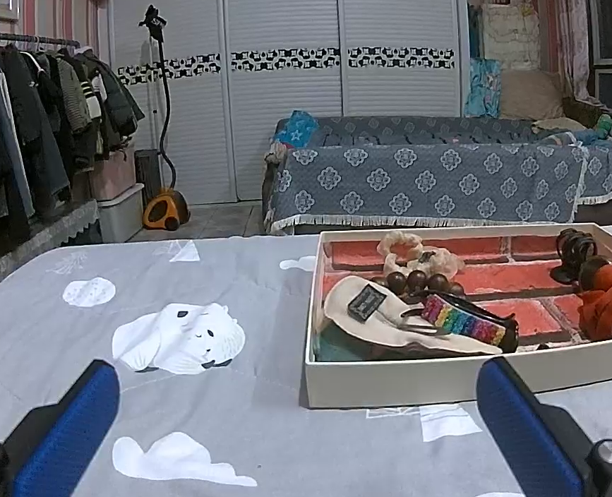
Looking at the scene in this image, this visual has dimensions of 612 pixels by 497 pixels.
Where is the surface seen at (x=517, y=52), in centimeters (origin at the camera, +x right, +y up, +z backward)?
(194.1, 175.9, -332.7)

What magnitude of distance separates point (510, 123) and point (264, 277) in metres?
3.43

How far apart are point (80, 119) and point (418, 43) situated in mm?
2711

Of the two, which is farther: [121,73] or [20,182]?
[121,73]

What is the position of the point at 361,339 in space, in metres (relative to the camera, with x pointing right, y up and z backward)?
(0.036, -0.059, -0.277)

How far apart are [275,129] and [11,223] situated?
2.14 meters

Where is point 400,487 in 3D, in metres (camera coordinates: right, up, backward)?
(0.048, -0.121, -0.193)

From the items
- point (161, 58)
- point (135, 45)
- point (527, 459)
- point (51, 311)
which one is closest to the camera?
point (527, 459)

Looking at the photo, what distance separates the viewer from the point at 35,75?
1521 millimetres

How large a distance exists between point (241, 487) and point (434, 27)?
3.78 m

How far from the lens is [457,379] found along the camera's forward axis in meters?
0.24

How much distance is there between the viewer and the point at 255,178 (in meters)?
3.63

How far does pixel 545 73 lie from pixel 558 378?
4.00 m

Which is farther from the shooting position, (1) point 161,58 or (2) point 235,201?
(2) point 235,201

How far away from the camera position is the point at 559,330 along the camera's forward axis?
307 millimetres

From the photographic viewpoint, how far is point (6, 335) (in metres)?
0.32

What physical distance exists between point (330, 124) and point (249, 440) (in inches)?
125.21

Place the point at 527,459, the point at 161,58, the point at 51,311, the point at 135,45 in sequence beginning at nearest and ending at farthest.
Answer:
the point at 527,459, the point at 51,311, the point at 161,58, the point at 135,45

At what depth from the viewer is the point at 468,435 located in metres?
0.22

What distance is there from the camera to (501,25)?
3.26 meters

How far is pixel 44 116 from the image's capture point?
5.141 feet

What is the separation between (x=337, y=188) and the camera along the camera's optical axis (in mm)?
1577

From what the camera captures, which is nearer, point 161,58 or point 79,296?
point 79,296
